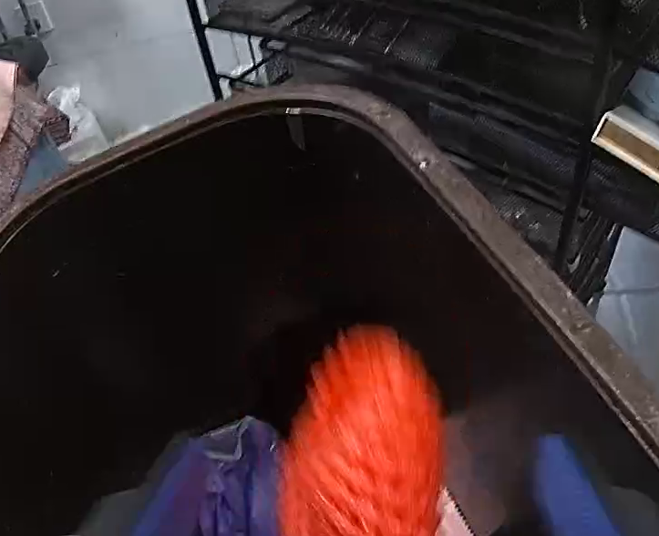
Looking at point 654,21 and point 31,395, the one further back is point 654,21.
Looking through the camera, the dark brown plastic trash bin @ 146,218 is about 27 cm away.
Seen from the camera, point 450,386 lies at a depth of 26 cm.
The camera's distance to point 646,482 comes out to 13 cm.
The camera sees point 264,474 at a depth of 38 cm.
The estimated depth of point 162,0 from the camera is 112 cm.
